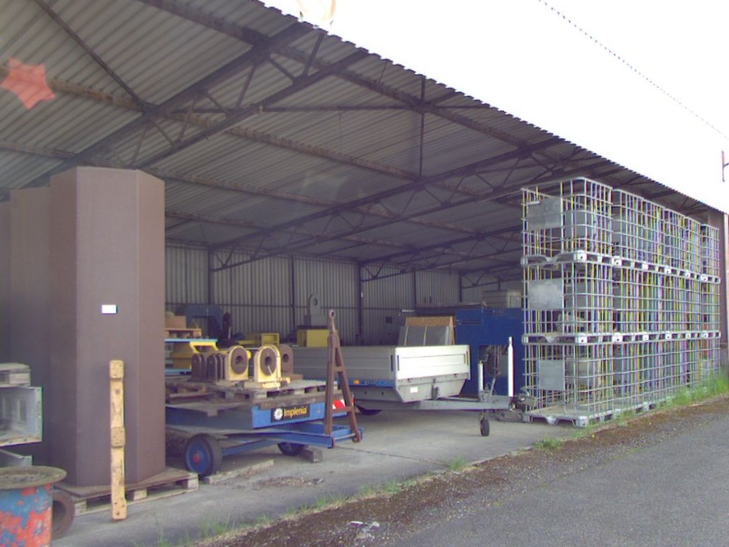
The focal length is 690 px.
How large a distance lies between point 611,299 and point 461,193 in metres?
7.99

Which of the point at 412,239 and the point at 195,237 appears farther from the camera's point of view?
the point at 412,239

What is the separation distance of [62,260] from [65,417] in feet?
4.11

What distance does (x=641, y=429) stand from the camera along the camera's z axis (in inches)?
381

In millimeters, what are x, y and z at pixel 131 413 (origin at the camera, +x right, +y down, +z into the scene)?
(-1912, 1095, 5498)

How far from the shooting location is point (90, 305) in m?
5.46

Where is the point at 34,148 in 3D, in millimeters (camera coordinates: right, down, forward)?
(-6116, -2218, 12596)

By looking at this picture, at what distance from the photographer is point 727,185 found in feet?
52.0

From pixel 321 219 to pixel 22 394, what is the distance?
15140 millimetres

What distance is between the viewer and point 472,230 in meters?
24.1

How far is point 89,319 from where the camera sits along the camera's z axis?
5462 millimetres

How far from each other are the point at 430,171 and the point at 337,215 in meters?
4.29

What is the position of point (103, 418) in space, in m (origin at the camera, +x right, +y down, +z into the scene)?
(-2.11, 1.13, 5.42)

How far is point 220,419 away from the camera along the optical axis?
605cm

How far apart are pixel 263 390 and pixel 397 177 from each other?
11390 millimetres

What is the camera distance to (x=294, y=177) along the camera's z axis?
54.0ft

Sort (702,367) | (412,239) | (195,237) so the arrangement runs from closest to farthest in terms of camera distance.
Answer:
(702,367)
(195,237)
(412,239)

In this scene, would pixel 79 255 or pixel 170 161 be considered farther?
pixel 170 161

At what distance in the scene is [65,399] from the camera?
5544 millimetres

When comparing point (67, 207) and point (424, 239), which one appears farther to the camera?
point (424, 239)

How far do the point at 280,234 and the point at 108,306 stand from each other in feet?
55.8

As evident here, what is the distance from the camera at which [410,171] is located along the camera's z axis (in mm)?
16784

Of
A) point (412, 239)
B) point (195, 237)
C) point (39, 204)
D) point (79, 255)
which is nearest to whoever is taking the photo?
point (79, 255)
